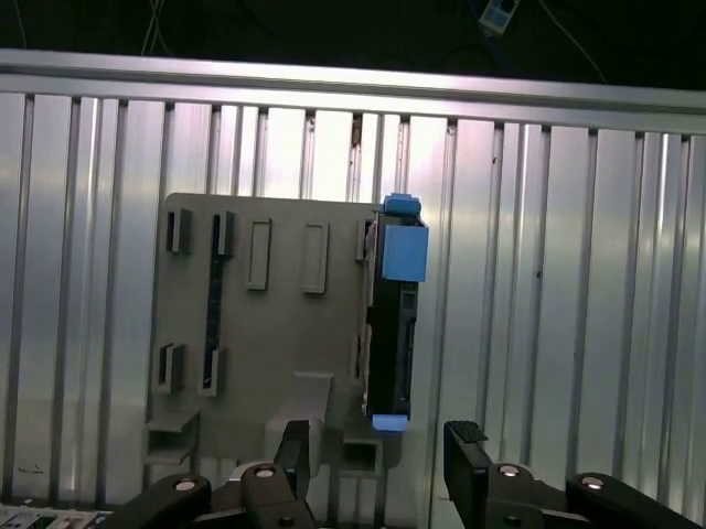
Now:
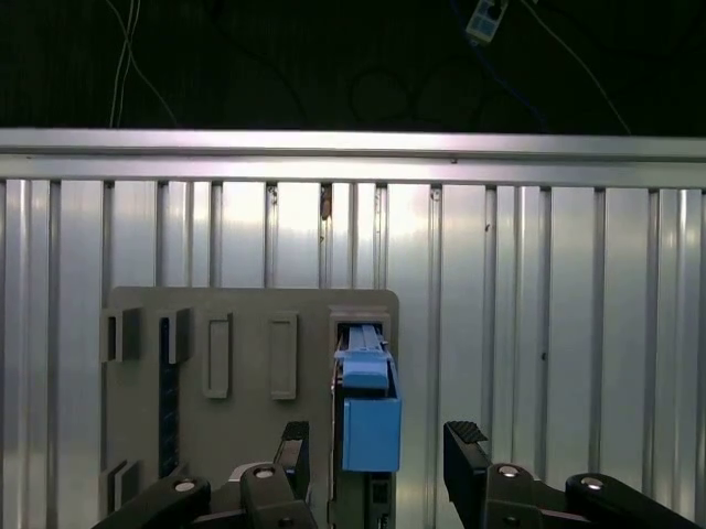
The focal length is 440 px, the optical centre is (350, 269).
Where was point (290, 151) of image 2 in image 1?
[328, 85]
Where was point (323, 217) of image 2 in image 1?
[353, 144]
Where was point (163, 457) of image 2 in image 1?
[209, 336]
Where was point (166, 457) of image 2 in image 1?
[211, 336]
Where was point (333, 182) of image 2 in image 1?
[364, 113]
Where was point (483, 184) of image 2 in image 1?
[493, 121]
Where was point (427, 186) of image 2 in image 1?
[444, 121]
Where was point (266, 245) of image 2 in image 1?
[302, 167]
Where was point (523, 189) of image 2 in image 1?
[527, 127]
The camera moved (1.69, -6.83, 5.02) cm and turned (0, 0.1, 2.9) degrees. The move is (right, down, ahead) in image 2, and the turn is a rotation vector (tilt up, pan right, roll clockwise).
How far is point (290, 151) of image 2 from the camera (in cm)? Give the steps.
Match in image 1: (328, 85)
Lens distortion: small
Without the rotation = (328, 85) rotated by (0, -0.1, -2.9) degrees = (318, 86)
Parallax in y = 86 − 151 = -65 px
Pixels from centre = 86 − 269 = -183 px
Depth = (focal length × move down − pixels from centre × move ahead) / parallax = (440 × (-6.83) − (-183) × 5.02) / (-65) = (-3005.2 − (-918.66)) / (-65) = -2086.54 / (-65) = 32.1 cm
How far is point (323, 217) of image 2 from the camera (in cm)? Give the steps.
Match in image 1: (353, 144)
Lens distortion: small
Without the rotation = (353, 144) rotated by (0, -0.1, -2.9) degrees = (346, 144)
Parallax in y = 144 − 217 = -73 px
Pixels from centre = 144 − 269 = -125 px
Depth = (focal length × move down − pixels from centre × move ahead) / parallax = (440 × (-6.83) − (-125) × 5.02) / (-73) = (-3005.2 − (-627.5)) / (-73) = -2377.7 / (-73) = 32.6 cm
